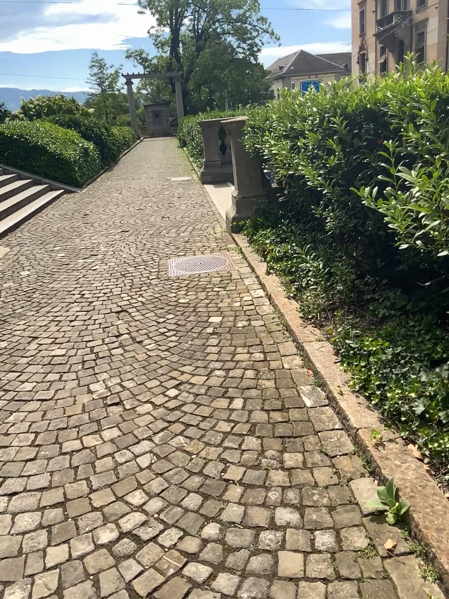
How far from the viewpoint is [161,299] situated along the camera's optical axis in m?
4.29

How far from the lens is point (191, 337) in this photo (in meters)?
3.47

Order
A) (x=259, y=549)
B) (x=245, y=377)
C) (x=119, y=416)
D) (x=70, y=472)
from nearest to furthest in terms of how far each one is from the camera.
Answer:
1. (x=259, y=549)
2. (x=70, y=472)
3. (x=119, y=416)
4. (x=245, y=377)

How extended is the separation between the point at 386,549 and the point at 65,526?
1.16 meters

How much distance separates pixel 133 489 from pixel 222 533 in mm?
453

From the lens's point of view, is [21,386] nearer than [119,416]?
No

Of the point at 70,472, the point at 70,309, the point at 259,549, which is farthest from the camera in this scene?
the point at 70,309

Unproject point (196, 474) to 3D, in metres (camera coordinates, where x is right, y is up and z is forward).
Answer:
(-0.11, -0.77, 2.12)

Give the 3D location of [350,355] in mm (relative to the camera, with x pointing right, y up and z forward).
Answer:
(685, -337, 2680)

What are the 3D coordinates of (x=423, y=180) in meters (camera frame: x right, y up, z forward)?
(0.73, 0.41, 1.83)

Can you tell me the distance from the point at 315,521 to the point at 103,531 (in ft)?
2.57

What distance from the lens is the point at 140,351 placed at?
332cm

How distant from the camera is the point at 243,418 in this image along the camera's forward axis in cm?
249

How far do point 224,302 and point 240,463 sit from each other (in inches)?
80.8

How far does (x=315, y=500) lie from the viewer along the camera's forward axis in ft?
6.27

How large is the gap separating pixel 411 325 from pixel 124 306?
7.69ft

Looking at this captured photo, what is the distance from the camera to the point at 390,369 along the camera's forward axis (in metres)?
2.48

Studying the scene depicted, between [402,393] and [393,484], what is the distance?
52cm

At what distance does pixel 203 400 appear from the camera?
2684 mm

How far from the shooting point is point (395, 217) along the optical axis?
7.15 feet

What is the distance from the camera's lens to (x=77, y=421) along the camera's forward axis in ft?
8.41

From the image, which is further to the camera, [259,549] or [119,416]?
[119,416]

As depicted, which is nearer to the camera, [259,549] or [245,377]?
[259,549]
